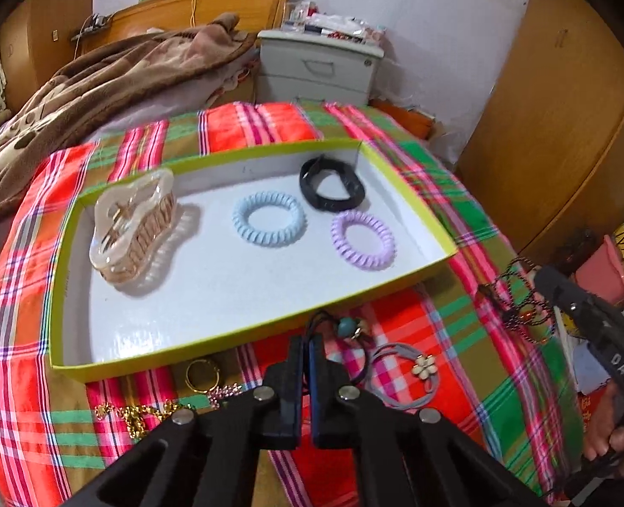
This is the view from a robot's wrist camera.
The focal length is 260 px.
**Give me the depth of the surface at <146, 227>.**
151 mm

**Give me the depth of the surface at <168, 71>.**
447 mm

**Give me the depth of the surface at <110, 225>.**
142 mm

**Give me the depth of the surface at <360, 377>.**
141 mm

